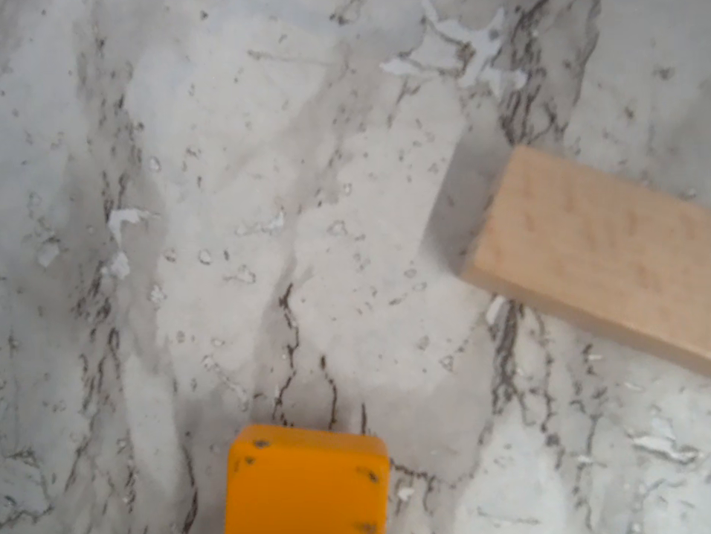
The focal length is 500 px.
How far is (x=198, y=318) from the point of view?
0.375 feet

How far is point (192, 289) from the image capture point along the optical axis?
0.378 ft

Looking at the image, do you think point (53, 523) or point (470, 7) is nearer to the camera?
point (53, 523)

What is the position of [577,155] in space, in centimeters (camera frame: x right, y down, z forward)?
(4.8, -2.3, 12.3)

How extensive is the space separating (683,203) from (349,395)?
75mm

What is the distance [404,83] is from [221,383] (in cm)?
7.9

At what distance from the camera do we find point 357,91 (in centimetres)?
12.4

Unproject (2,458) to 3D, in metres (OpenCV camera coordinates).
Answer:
(-0.085, 0.043, 0.107)

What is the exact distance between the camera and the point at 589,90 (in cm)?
12.5

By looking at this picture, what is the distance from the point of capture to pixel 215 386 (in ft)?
0.367

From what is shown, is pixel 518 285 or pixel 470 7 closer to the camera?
pixel 518 285

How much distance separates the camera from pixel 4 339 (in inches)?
4.41

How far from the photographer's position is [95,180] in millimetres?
119

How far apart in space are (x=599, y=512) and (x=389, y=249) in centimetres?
6.9

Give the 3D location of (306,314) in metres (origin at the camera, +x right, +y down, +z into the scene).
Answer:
(-0.012, 0.011, 0.115)

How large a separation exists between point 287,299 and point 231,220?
0.073ft

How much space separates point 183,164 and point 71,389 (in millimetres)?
58

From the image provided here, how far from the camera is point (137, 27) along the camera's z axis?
0.126 m

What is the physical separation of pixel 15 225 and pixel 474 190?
0.112 meters

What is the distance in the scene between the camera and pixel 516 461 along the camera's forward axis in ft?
0.365
